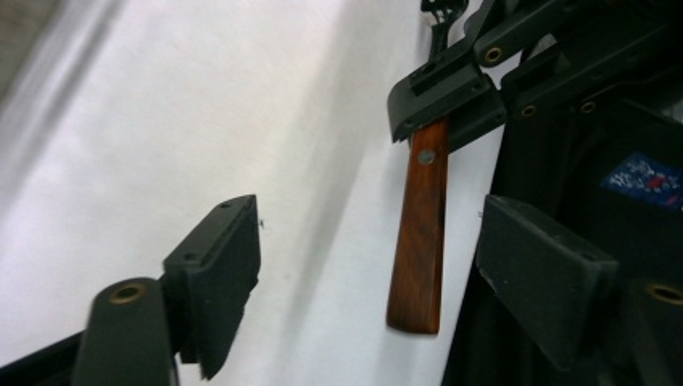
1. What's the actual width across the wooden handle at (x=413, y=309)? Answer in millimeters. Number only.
14
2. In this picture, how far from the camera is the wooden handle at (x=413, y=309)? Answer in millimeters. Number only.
107
